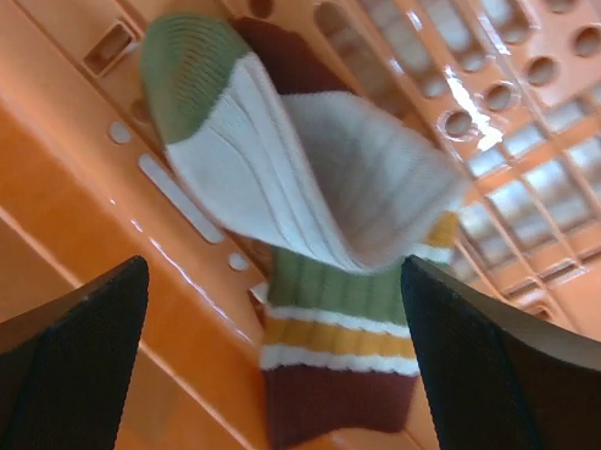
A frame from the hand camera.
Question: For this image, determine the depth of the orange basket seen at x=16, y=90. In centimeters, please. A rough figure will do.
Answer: 18

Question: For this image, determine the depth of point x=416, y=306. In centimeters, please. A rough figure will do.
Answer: 13

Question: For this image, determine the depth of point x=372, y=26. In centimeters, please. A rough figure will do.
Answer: 17

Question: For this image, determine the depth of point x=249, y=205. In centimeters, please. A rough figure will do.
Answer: 16

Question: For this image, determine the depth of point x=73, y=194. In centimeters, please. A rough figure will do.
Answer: 19

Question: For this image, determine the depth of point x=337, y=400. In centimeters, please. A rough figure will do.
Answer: 21

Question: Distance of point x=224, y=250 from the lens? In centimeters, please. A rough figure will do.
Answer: 21

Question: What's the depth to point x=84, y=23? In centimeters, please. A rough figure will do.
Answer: 17

